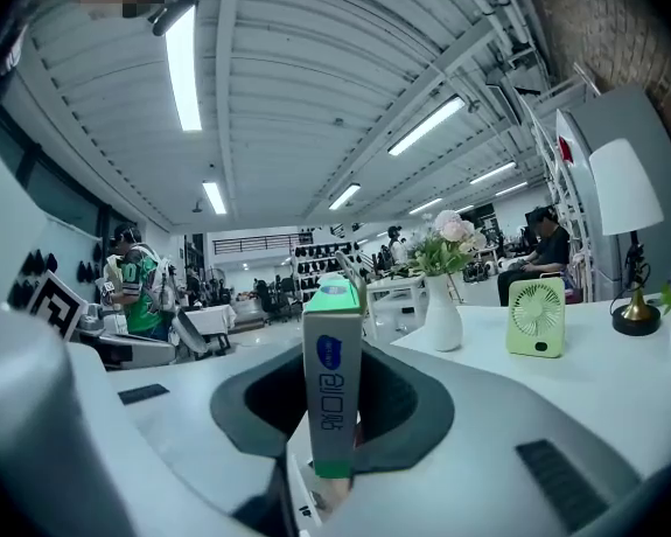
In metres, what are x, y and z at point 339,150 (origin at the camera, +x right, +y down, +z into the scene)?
(0.055, -1.897, 2.482)

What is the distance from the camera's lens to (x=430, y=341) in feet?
1.458

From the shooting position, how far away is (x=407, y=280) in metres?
1.721

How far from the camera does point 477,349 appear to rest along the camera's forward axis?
0.345 metres

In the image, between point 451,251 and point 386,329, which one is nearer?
point 451,251

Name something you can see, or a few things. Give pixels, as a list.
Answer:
- box (335, 392)

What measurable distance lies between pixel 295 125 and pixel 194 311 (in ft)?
10.223

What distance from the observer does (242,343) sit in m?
2.905

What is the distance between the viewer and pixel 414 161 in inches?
118.70

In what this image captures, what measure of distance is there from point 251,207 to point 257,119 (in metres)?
2.605

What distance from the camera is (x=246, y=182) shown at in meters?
2.872

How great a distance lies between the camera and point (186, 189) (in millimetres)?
2498

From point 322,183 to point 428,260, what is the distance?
3607mm

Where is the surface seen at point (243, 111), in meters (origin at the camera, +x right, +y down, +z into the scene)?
(-1.037, -1.724, 1.402)

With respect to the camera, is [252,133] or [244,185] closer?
[252,133]

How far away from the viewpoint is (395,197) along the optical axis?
4.208m

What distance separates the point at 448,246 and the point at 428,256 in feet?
0.182

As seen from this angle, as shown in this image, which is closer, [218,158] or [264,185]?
[218,158]
